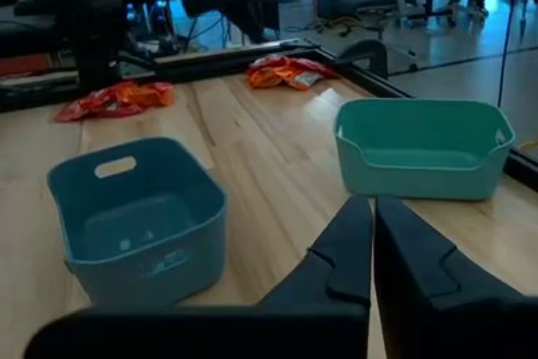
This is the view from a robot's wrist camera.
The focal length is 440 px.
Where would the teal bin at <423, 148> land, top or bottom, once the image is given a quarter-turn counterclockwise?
top

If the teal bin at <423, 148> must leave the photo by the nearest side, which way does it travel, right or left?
right

